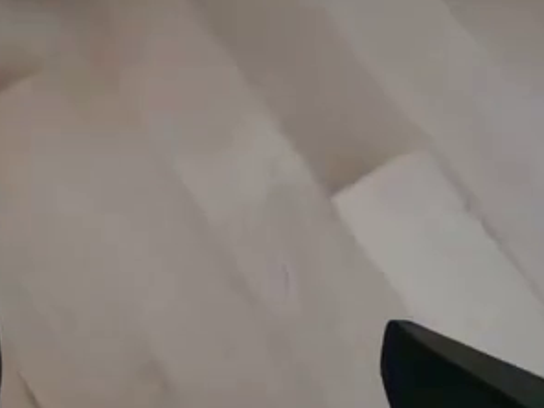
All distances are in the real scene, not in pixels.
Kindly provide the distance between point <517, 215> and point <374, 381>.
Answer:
Somewhere around 3.6 in.
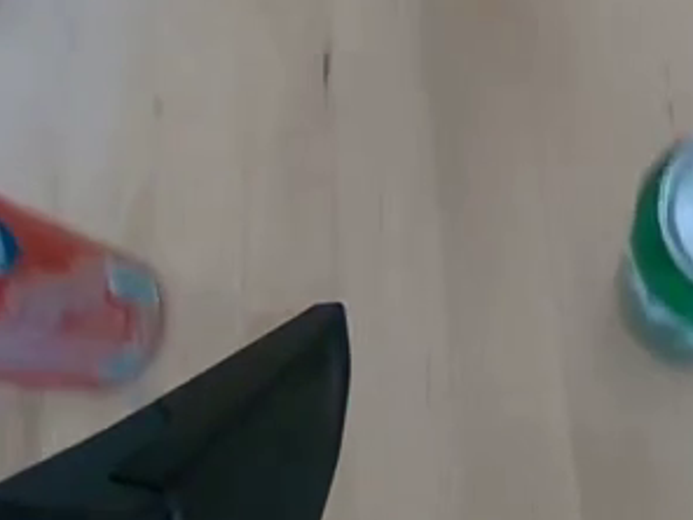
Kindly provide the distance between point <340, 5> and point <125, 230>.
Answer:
Somewhere around 6.1 in.
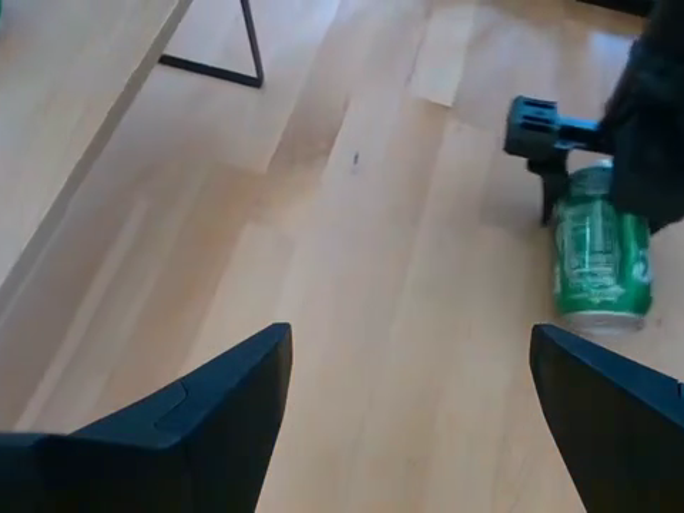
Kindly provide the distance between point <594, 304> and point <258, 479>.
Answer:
Somewhere around 11.3 in.
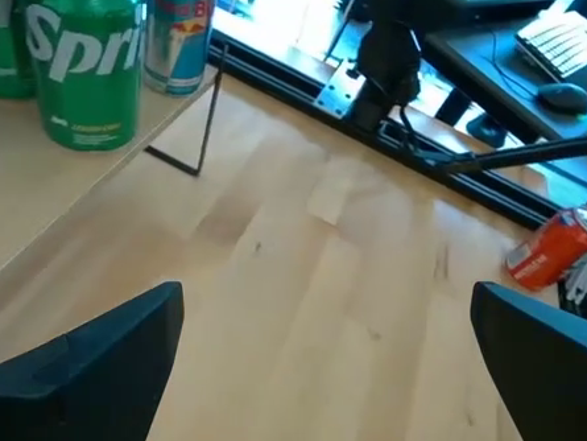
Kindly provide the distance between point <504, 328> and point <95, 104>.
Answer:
Somewhere around 10.4 in.
